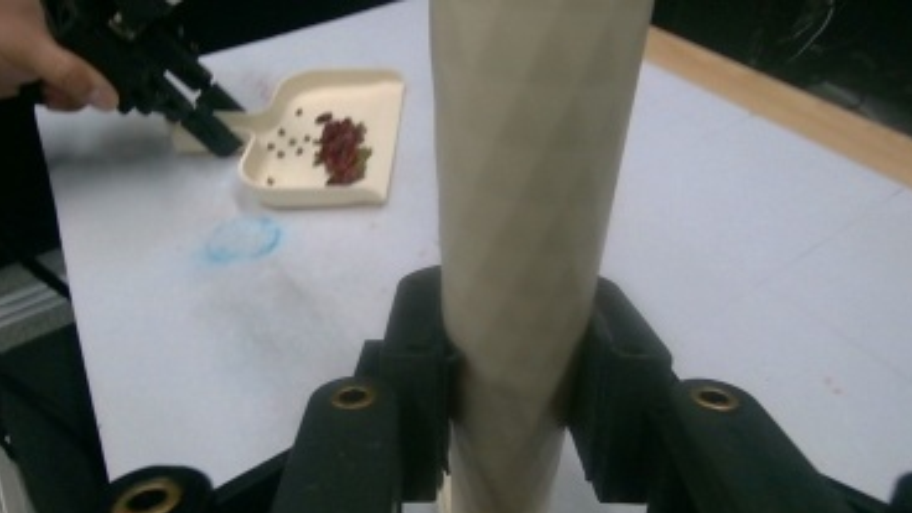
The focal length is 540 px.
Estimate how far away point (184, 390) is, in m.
0.277
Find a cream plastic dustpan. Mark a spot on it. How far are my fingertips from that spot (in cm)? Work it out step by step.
Where the fingertips would meet: pixel (502, 328), depth ≈ 11.2 cm
Cream plastic dustpan: pixel (338, 92), depth ≈ 47.7 cm
Ahead = object depth - fingertip depth = 47.7 - 11.2 = 36.5 cm
Right of the fingertips ≈ -11.7 cm
Down from the fingertips ≈ -18.7 cm
Total distance = √(ahead² + right² + down²) = √(36.5² + (-11.7)² + (-18.7)²) = 42.6 cm
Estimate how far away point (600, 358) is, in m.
0.079
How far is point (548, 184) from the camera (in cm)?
6.7
